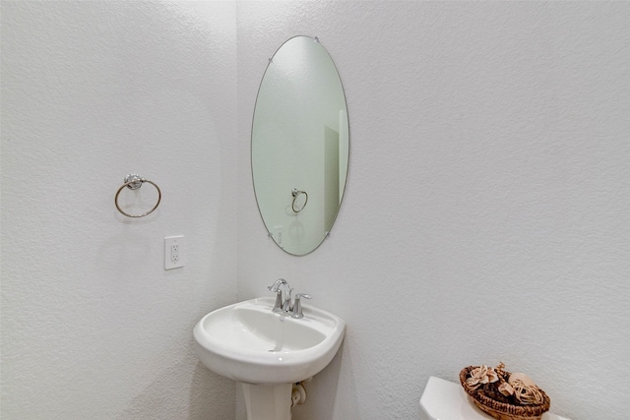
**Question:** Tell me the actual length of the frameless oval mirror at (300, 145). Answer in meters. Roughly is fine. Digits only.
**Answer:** 0.8

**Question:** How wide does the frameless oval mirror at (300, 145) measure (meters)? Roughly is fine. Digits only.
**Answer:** 0.4

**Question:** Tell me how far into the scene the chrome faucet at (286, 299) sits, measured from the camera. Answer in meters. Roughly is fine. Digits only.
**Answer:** 1.2

